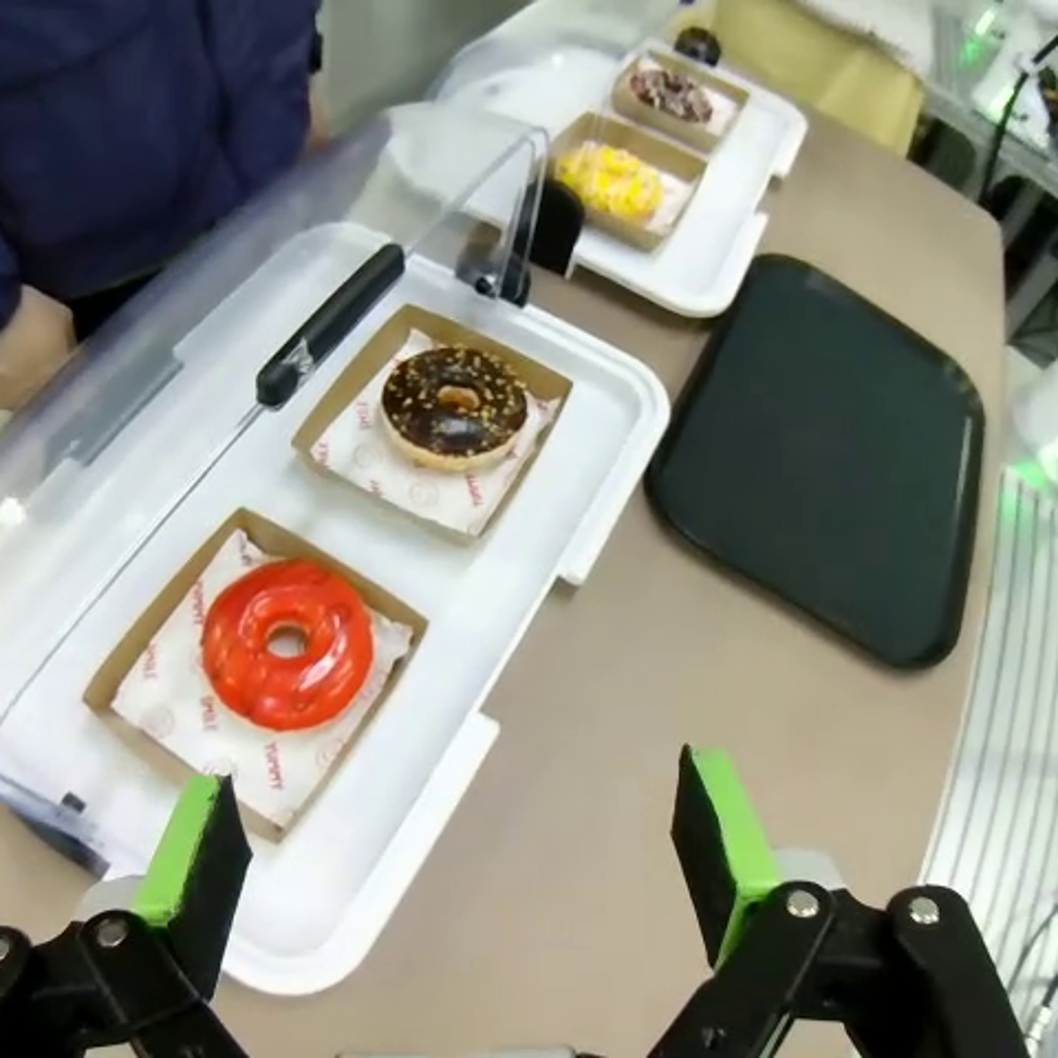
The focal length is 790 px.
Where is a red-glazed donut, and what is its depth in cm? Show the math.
Pixel: (281, 693)
Endpoints: (203, 645), (373, 645)
Size in the image = 373 − 203 = 170 px
Actual size ≈ 9.0 cm
Depth = focal length × actual size ÷ size in the image = 790 × 9.0 ÷ 170 = 41.8 cm
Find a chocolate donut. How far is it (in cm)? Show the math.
Pixel: (452, 402)
Endpoints: (382, 408), (527, 408)
Size in the image = 527 − 382 = 145 px
Actual size ≈ 9.2 cm
Depth = focal length × actual size ÷ size in the image = 790 × 9.2 ÷ 145 = 50.1 cm
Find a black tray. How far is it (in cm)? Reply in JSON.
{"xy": [816, 463], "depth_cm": 54.1}
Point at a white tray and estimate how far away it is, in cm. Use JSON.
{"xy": [325, 887], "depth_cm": 38.9}
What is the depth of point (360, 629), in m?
0.418
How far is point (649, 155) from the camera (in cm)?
66.3
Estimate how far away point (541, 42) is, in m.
0.509
